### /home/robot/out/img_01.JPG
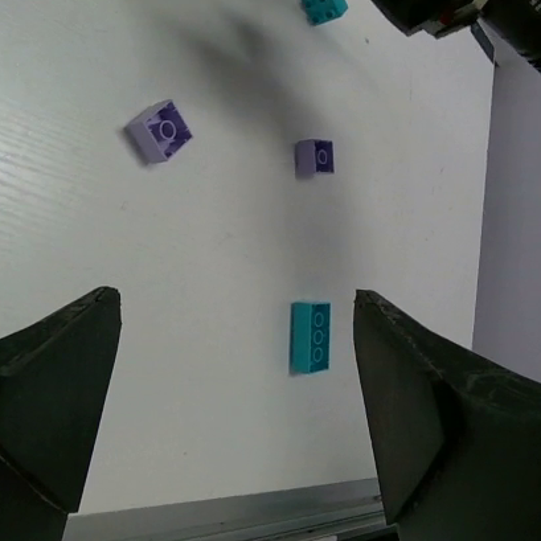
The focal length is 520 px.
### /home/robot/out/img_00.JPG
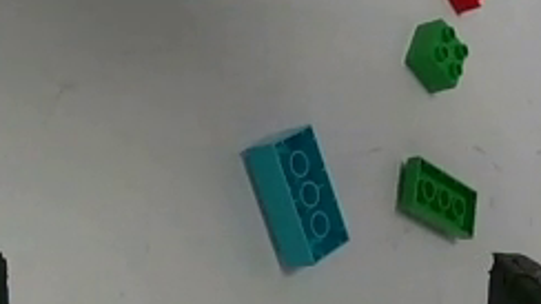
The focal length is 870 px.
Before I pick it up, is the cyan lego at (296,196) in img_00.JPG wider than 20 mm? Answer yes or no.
yes

